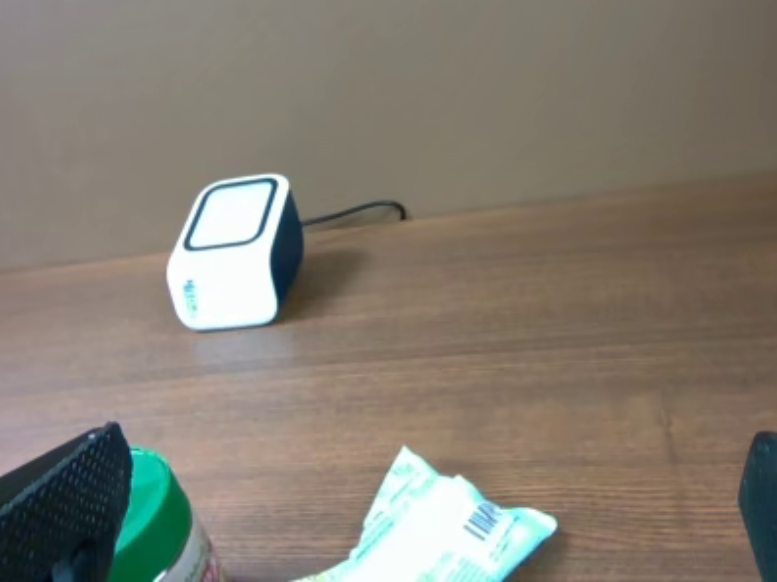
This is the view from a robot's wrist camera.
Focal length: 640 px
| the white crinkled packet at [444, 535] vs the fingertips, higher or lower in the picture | lower |
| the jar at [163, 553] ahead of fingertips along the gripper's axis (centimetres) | 8.8 |
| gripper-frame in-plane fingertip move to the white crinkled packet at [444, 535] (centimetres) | 0.3 to the right, 15.8 down |
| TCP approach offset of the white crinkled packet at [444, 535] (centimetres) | 11.7 |
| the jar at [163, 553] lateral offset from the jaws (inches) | 3.9 to the left |
